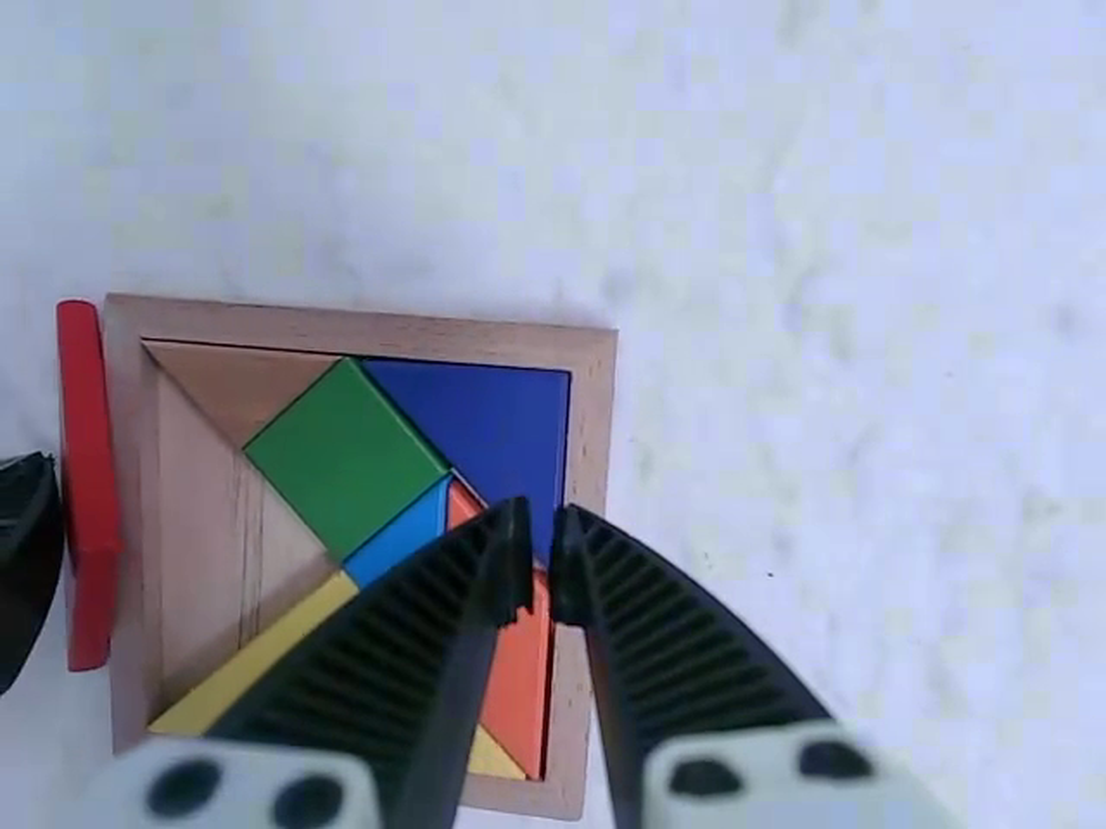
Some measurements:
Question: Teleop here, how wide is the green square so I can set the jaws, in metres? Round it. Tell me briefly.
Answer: The green square: about 0.04 m.

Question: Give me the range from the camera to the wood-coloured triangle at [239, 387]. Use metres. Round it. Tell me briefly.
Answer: Maybe 0.19 m.

